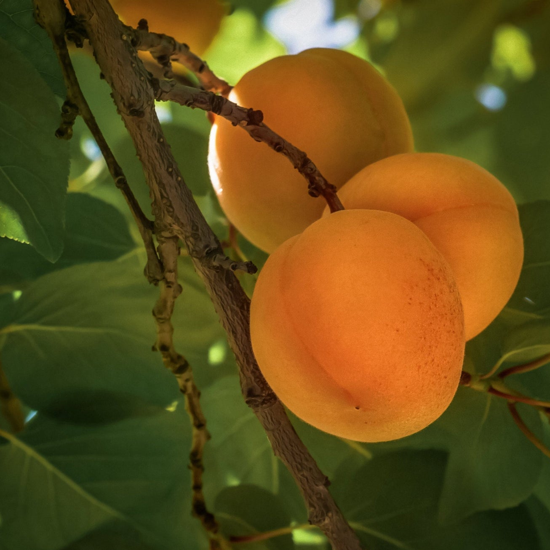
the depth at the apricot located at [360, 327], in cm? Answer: Around 18.9 cm.
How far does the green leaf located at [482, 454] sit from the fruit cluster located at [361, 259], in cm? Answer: Around 8.3 cm.
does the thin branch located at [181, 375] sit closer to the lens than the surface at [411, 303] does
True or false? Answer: False.
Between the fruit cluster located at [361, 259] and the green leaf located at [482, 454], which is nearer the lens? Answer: The fruit cluster.
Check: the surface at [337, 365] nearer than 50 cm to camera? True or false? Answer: True.
